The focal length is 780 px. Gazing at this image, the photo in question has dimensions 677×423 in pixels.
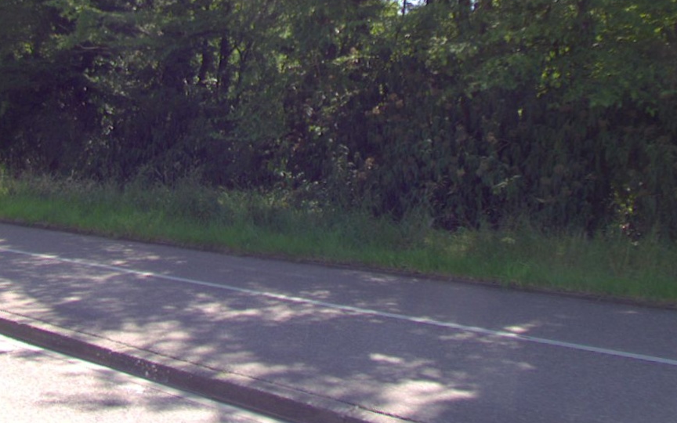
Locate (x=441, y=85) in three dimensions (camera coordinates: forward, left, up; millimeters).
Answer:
(13185, -1644, 2015)

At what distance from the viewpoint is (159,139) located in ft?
58.9

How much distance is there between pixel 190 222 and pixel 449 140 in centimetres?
430

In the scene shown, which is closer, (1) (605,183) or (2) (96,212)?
(1) (605,183)

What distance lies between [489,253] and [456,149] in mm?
2345

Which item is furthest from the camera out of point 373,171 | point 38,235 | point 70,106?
point 70,106

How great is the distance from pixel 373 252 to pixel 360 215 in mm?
865

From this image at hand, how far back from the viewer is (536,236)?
36.8 ft

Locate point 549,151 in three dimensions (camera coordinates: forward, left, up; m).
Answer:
(11.91, -2.94, 0.87)

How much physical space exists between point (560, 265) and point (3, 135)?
18314 mm

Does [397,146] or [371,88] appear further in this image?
[371,88]

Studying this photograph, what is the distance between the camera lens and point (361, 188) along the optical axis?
13581 mm

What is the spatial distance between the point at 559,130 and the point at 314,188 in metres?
6.16

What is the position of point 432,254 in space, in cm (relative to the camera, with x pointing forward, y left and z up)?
(1003, -109, -48)

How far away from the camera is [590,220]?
38.2 ft

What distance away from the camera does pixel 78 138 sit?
20179mm

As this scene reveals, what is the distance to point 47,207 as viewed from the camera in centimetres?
1416

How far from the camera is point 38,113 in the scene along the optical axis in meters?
23.5

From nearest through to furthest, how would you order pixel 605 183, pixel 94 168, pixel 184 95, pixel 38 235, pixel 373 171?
pixel 605 183 → pixel 38 235 → pixel 373 171 → pixel 94 168 → pixel 184 95

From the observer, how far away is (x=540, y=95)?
1213 centimetres

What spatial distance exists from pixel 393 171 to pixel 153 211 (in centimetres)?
403

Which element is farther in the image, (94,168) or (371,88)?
(94,168)

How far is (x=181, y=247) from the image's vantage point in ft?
36.9
